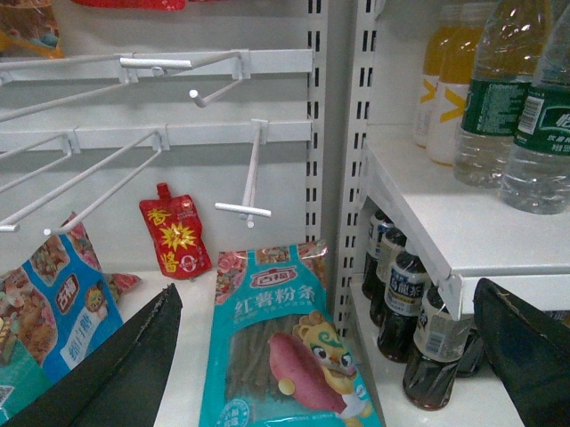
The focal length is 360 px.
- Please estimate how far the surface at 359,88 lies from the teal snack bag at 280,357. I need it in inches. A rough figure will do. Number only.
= 16
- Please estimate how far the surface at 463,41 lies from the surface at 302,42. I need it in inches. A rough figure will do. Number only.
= 8
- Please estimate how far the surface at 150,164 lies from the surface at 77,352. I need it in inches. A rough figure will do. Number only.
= 12
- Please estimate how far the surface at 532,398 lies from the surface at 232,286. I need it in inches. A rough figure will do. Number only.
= 22
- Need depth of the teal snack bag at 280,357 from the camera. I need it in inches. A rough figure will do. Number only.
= 17
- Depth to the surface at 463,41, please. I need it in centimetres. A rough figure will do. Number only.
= 41
